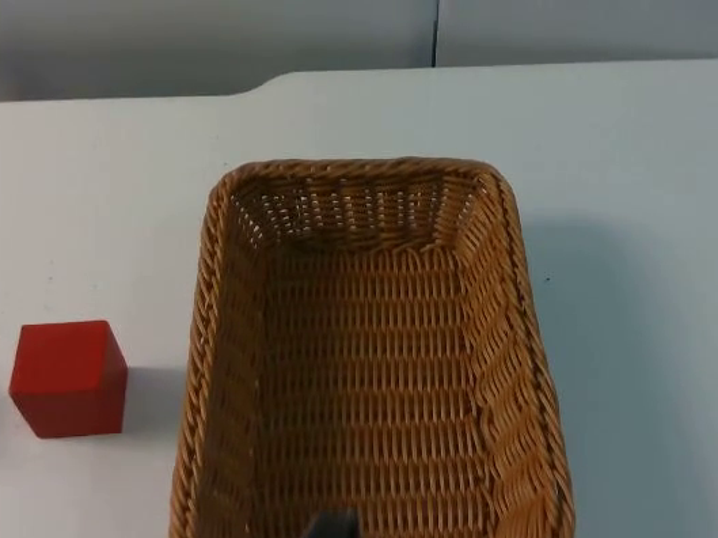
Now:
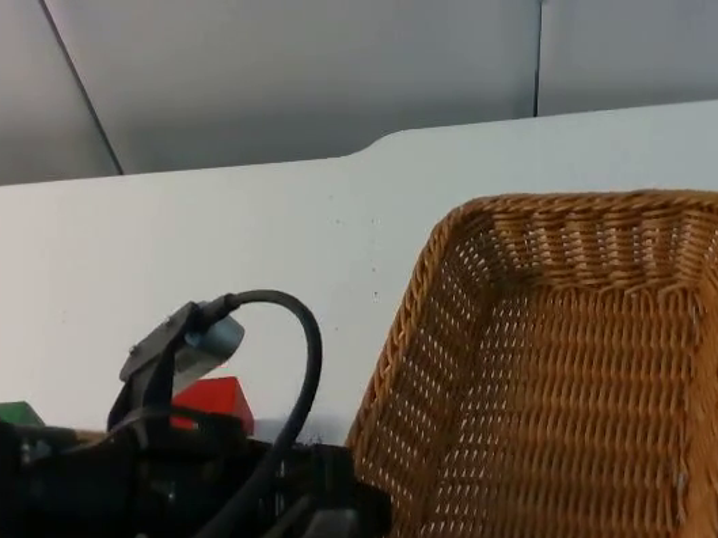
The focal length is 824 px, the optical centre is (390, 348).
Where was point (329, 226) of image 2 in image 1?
[214, 167]
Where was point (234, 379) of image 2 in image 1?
[104, 323]
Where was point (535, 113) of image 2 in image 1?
[432, 62]
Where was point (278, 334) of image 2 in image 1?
[156, 278]
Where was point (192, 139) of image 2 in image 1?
[67, 66]
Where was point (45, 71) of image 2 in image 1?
out of view
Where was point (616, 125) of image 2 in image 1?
[511, 81]
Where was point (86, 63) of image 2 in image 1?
out of view
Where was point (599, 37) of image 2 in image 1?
out of view
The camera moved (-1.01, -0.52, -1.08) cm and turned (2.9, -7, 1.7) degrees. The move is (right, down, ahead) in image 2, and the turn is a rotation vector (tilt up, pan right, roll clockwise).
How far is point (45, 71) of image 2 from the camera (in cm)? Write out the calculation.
In image 1: out of view, so can't triangulate
Depth ≈ 73.9 cm
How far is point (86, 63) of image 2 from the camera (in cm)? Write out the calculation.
In image 1: out of view, so can't triangulate
Depth ≈ 73.2 cm
